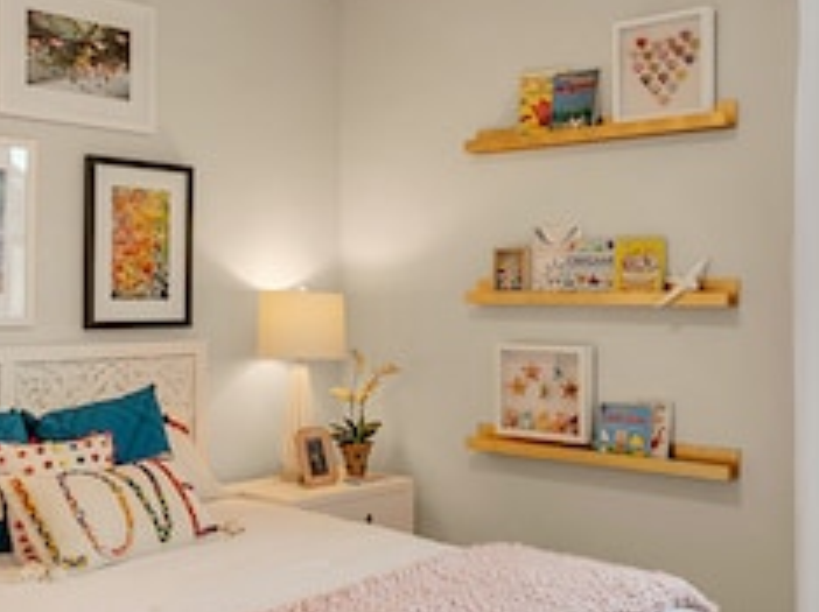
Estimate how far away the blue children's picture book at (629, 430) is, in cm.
351.4
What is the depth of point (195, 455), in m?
3.43
